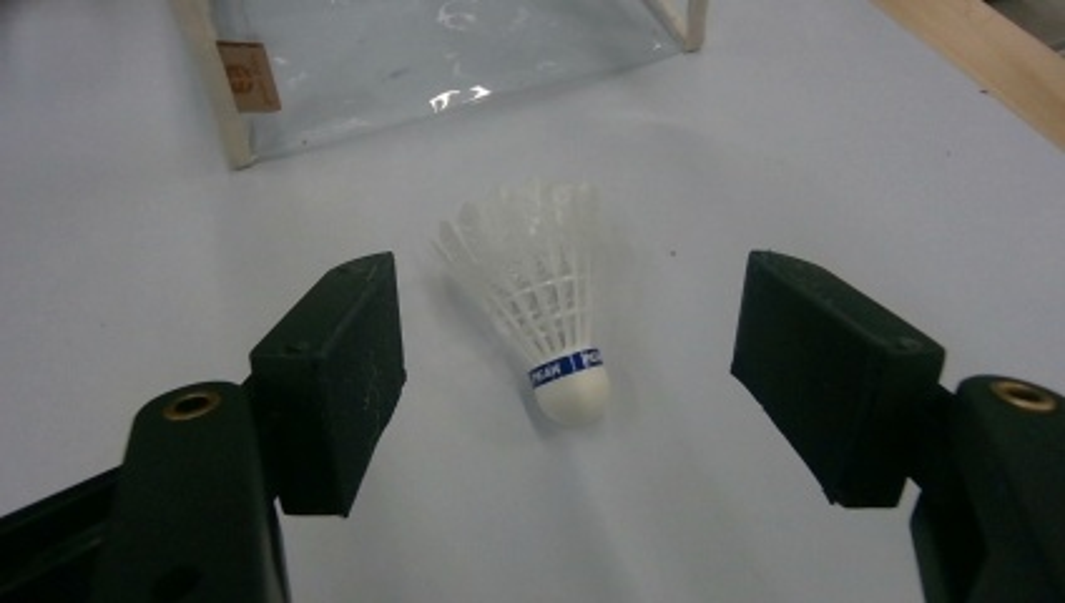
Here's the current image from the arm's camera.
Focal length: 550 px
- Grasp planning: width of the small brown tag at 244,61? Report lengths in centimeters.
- roughly 1.8 centimeters
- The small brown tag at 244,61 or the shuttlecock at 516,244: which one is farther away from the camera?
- the small brown tag
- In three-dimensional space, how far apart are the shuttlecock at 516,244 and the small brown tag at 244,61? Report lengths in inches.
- roughly 5.4 inches
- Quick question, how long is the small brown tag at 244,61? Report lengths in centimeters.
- roughly 2.9 centimeters
